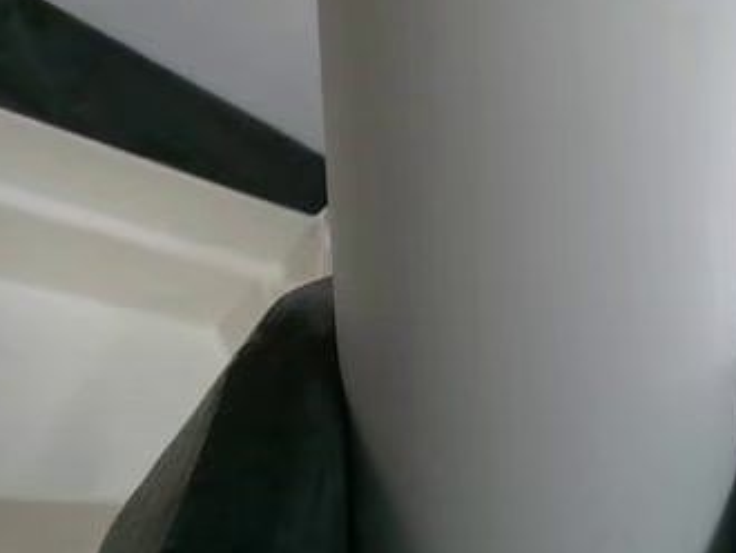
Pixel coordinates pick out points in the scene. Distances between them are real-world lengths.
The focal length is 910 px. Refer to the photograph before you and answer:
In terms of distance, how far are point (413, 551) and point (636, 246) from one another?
2.9 centimetres

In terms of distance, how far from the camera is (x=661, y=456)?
0.06 meters

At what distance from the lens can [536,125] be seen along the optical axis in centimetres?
6.2

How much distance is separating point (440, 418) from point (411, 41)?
1.07 inches

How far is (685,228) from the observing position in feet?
0.21

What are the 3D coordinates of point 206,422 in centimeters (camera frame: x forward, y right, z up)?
(7.0, -1.2, -1.1)

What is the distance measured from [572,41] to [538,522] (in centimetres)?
3.4

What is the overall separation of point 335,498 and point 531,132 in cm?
3.1

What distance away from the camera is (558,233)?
0.06 m

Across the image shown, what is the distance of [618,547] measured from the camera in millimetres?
65

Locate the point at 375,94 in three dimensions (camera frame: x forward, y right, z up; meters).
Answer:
(0.066, 0.001, 0.013)

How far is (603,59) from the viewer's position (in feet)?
0.20

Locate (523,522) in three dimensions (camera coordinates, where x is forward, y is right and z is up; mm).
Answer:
(65, 11, -18)

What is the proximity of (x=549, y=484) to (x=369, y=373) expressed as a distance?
16 millimetres

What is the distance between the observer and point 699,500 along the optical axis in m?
0.07

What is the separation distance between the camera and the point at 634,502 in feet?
0.21

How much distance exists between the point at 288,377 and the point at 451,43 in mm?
29

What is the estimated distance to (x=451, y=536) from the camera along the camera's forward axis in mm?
68
